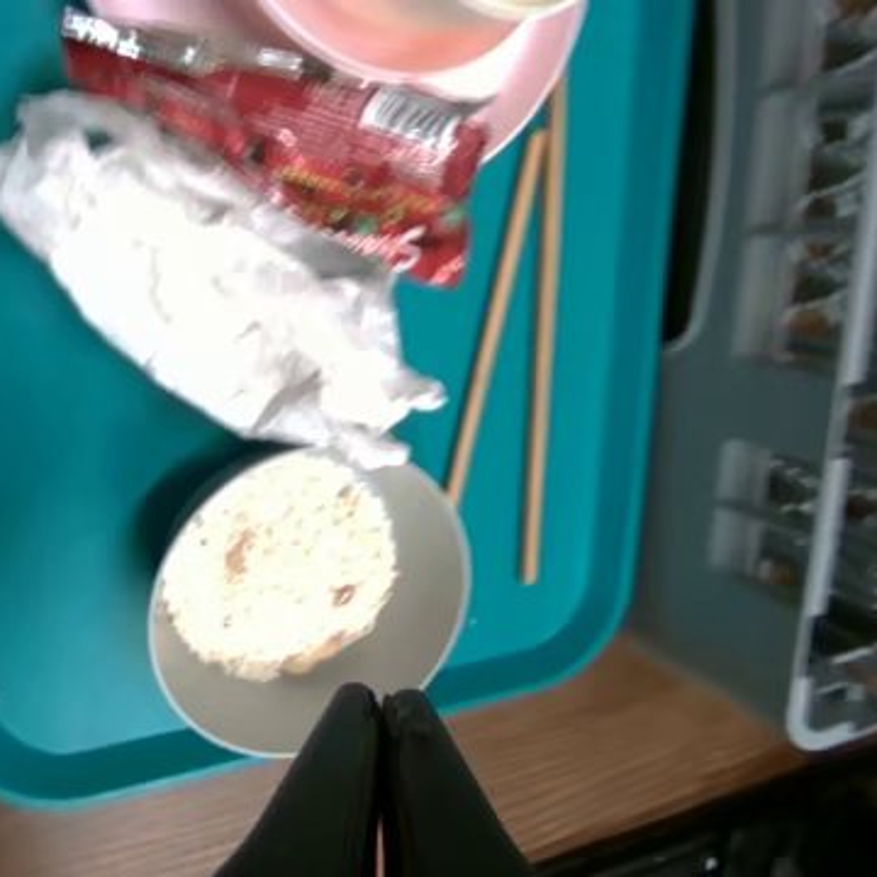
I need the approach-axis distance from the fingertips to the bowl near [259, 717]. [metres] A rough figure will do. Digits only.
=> 0.15
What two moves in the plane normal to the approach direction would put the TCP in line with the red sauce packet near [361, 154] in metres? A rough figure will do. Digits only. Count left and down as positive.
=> 0.01, -0.04
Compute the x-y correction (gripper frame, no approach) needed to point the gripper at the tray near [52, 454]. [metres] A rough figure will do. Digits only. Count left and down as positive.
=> 0.12, 0.05
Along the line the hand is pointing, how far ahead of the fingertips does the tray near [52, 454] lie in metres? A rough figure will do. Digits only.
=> 0.18
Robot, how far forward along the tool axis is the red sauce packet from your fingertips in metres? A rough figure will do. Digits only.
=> 0.20
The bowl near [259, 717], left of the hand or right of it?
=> left
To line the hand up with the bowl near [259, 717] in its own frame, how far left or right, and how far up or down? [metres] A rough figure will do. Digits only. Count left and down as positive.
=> 0.05, 0.16
